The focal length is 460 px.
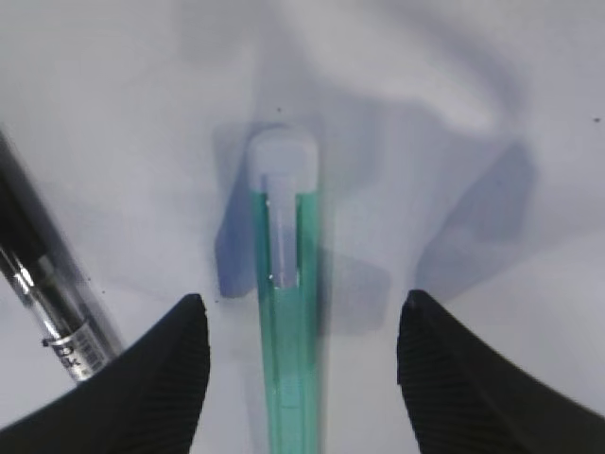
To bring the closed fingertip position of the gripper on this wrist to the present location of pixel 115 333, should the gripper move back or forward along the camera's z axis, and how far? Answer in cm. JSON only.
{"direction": "forward", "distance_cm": 1.9}

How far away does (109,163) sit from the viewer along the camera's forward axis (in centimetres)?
11.4

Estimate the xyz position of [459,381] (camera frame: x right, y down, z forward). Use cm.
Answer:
(2.7, 2.9, 8.0)

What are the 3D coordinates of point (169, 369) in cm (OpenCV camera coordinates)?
(-2.6, 3.1, 9.0)

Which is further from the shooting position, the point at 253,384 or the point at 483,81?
the point at 253,384

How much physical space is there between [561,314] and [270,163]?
89 mm

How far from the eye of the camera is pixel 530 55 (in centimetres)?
9.6

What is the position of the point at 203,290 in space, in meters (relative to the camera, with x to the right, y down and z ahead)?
(-0.028, 0.023, 0.131)

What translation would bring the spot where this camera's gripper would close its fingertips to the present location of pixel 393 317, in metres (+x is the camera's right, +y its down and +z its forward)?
(0.026, 0.005, 0.009)

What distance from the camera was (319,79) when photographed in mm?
101

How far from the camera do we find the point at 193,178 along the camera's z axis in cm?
11.5

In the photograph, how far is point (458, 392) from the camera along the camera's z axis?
0.08 metres

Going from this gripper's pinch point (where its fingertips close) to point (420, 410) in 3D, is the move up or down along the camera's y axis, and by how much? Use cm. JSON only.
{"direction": "down", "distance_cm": 1.9}

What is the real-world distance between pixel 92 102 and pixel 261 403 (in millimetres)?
103

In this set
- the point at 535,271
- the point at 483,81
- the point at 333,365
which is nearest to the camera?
the point at 483,81

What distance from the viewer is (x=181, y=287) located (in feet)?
0.43

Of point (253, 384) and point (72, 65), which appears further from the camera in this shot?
point (253, 384)

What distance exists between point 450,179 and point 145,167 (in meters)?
0.07

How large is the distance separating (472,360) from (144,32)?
0.09m

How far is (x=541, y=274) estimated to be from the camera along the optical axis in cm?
12.0

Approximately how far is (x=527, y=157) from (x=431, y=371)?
5.2 cm

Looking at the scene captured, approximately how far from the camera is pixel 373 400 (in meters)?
0.15

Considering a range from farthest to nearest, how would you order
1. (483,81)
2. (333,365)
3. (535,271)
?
(333,365)
(535,271)
(483,81)

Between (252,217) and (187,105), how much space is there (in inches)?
1.16

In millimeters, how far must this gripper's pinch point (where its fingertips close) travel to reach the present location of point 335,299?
12

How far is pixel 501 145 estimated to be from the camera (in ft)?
0.34
